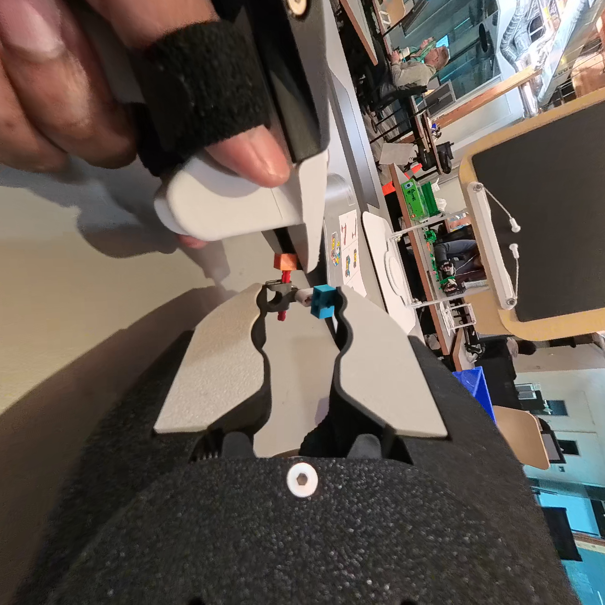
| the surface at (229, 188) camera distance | 88 millimetres |
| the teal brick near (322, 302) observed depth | 132 millimetres |
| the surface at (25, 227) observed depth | 97 millimetres |
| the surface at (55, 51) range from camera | 61 millimetres |
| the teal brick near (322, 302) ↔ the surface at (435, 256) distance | 2098 millimetres |
